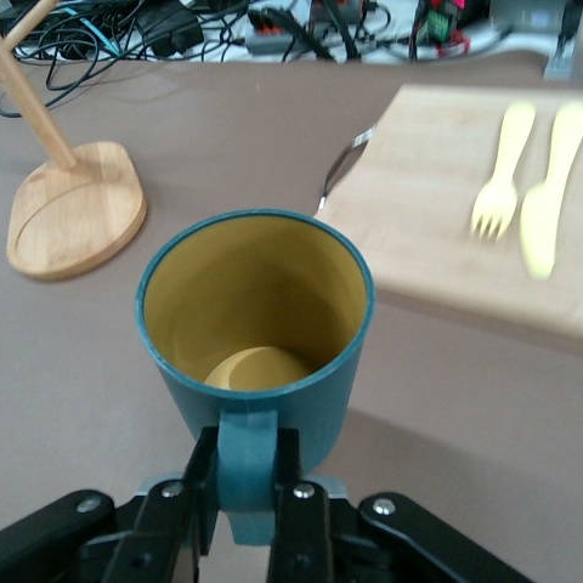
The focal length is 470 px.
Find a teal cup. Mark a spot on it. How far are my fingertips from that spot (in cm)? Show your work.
Where the fingertips would meet: pixel (248, 474), depth: about 16.4 cm
Teal cup: pixel (256, 298), depth: about 21.1 cm
Ahead = object depth - fingertip depth = 21.1 - 16.4 = 4.7 cm
Right of the fingertips: about 0.1 cm
Down from the fingertips: about -6.2 cm
Total distance = sqrt(ahead^2 + right^2 + down^2) = sqrt(4.7^2 + 0.1^2 + (-6.2)^2) = 7.8 cm
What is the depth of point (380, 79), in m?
0.51
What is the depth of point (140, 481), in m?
0.27
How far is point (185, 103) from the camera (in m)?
0.58
